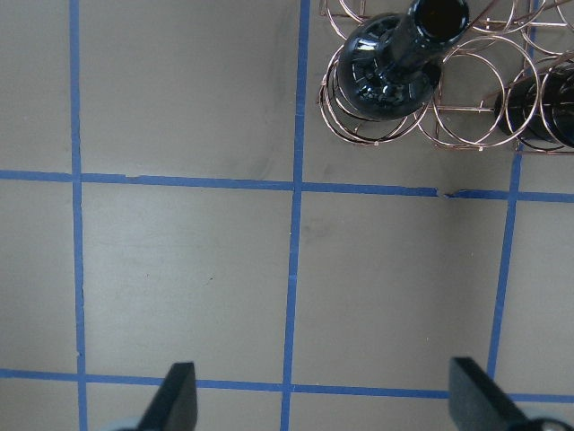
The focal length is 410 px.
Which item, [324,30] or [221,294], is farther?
[221,294]

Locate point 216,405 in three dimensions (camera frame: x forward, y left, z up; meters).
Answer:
(0.497, 0.091, -0.231)

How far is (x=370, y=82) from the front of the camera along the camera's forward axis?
273 mm

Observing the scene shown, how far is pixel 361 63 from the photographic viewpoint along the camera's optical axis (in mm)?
273

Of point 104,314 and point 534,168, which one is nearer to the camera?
point 534,168

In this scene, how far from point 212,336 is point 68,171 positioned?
9.66 inches

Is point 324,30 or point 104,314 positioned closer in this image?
point 324,30

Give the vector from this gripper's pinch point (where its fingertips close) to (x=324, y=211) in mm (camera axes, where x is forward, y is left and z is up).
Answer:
(301, -25, 62)

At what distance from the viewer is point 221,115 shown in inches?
17.59

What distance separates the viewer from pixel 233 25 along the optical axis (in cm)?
43.3

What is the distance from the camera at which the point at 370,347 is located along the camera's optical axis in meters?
0.484

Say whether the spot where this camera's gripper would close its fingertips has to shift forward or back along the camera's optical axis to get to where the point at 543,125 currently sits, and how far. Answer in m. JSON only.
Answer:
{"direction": "forward", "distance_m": 0.188}

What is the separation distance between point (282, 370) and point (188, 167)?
259mm

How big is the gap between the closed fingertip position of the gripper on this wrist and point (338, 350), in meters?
0.343

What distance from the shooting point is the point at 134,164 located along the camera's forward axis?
0.456 metres

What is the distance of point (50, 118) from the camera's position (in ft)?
1.476

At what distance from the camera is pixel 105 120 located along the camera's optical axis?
449 millimetres

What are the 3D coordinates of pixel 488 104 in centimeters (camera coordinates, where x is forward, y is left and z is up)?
(44.1, -20.9, 11.5)

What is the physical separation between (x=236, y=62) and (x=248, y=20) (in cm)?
4.5

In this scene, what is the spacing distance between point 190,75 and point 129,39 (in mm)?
74

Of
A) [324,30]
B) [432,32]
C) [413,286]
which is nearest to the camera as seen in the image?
[432,32]

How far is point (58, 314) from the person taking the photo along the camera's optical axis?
0.483 metres

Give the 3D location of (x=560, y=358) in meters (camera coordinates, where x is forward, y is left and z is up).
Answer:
(0.483, -0.314, -0.171)

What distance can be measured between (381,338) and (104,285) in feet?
1.071

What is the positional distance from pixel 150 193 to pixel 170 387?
36.4 cm

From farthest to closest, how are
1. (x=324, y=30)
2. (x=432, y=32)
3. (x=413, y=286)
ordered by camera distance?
(x=413, y=286) → (x=324, y=30) → (x=432, y=32)

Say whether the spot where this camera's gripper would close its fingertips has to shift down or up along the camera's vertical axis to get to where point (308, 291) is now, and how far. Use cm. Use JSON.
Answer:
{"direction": "down", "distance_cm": 3.0}
